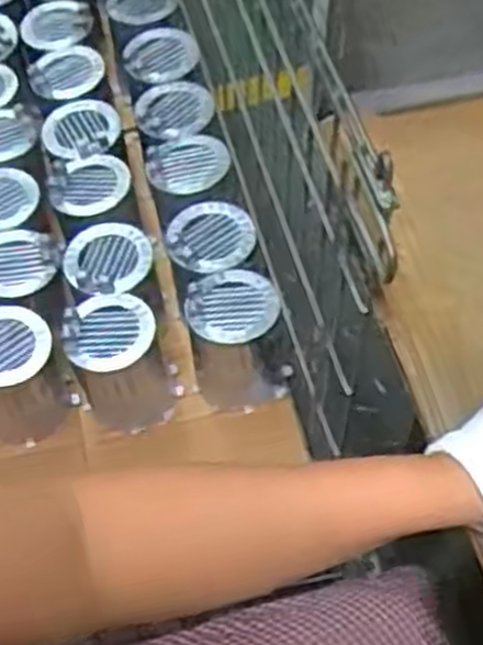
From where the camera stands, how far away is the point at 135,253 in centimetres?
84.3

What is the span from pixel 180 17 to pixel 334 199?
512mm

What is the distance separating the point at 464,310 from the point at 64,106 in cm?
58.2

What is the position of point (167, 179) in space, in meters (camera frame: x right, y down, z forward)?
(-0.077, -0.144, 0.903)

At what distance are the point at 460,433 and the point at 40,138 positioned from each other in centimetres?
64.3

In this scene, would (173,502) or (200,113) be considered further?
(200,113)

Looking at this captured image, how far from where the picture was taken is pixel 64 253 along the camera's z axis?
33.77 inches

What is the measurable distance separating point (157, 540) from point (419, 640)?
0.33 meters

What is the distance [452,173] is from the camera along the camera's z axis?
2.199 feet

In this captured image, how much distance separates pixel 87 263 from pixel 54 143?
0.18 metres

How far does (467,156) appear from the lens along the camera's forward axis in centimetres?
68.8

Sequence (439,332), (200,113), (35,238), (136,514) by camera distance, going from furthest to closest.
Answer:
(200,113), (35,238), (439,332), (136,514)

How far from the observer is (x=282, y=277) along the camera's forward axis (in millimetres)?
941

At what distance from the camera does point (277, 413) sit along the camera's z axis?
86.5 centimetres

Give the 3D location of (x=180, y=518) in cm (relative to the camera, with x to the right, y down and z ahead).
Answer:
(-3.1, 9.9, 42.8)

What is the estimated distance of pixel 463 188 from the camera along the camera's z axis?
658mm

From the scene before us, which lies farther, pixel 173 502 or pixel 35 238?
pixel 35 238

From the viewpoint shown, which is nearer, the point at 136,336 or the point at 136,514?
the point at 136,514

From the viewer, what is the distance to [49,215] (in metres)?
0.89

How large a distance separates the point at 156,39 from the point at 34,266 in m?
0.34

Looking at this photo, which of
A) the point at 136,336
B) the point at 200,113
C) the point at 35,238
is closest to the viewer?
the point at 136,336

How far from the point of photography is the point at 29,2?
1137 millimetres

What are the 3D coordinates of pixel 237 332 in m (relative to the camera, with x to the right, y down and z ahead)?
(-0.004, 0.010, 0.785)
